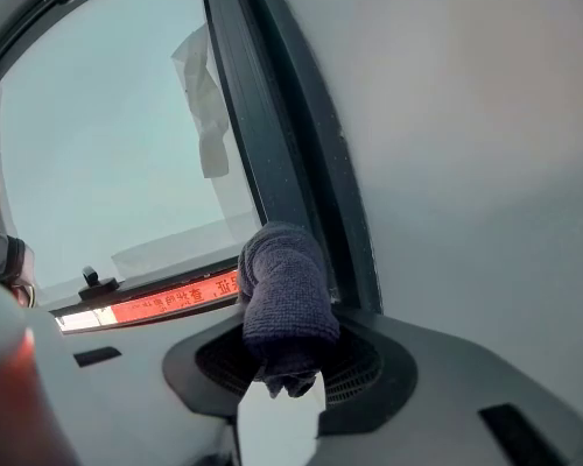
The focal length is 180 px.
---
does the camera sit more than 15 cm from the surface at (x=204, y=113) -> yes
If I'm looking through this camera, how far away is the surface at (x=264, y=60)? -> Its depth is about 10.8 cm.
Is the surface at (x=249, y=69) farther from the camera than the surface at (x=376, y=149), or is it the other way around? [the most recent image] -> The surface at (x=249, y=69) is the farther one.
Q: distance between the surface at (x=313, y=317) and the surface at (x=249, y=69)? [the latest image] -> About 17.7 cm apart.
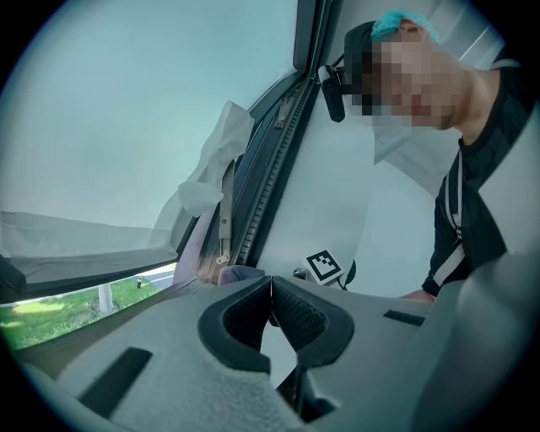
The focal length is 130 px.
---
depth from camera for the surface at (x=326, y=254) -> Roughly 23.5 cm.
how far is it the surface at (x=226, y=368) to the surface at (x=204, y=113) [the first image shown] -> Estimated: 28.4 cm.
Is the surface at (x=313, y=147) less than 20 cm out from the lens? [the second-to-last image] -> yes
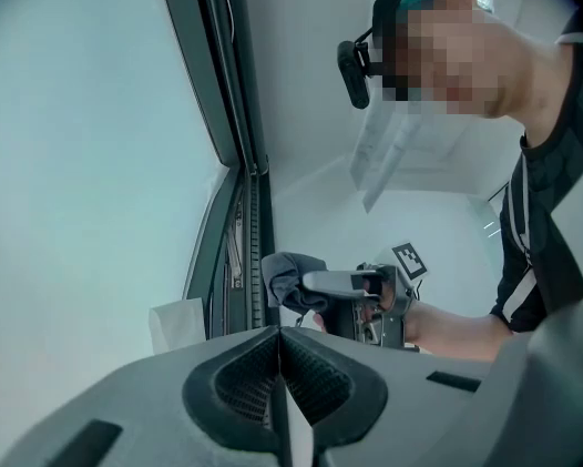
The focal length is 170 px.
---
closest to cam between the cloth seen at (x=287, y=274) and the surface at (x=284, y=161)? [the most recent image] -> The cloth seen at (x=287, y=274) is in front.
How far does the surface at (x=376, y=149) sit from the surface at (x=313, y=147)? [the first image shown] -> The distance is about 4.3 cm.
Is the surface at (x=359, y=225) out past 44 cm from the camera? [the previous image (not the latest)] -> no
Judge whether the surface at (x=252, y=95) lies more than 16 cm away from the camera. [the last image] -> yes
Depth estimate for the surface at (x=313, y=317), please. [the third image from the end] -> The camera is 7.2 cm from the surface at (x=313, y=317).
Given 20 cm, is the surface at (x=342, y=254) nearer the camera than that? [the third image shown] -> no
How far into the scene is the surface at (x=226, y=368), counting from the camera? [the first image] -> Somewhere near 6.9 cm.
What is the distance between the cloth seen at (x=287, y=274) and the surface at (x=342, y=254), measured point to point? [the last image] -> About 22.3 cm apart.
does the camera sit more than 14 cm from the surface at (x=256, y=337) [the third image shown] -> no
